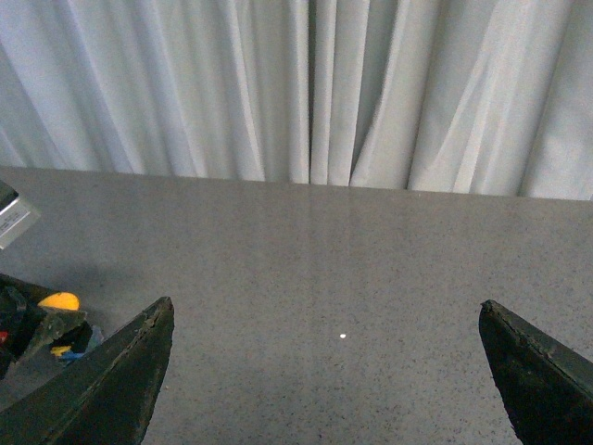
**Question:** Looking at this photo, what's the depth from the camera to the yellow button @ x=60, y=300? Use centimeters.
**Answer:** I'd say 34.1 cm.

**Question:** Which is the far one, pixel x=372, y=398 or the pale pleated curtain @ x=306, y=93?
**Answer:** The pale pleated curtain @ x=306, y=93 is the farther one.

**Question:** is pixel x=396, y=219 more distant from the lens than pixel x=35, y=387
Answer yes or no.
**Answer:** yes

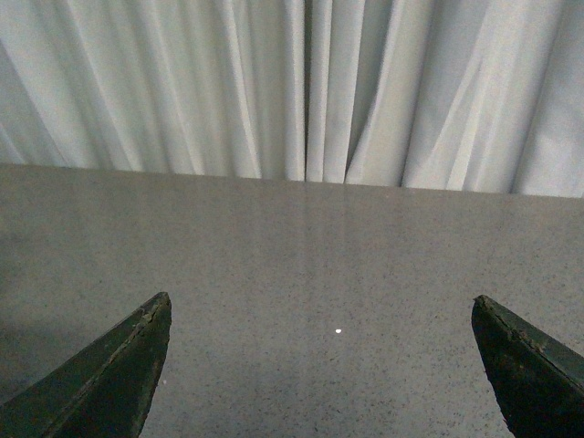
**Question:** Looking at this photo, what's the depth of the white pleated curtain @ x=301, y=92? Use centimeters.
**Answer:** I'd say 60.2 cm.

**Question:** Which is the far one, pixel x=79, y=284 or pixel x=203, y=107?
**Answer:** Pixel x=203, y=107 is the farther one.

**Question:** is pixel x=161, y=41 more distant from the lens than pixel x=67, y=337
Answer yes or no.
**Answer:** yes

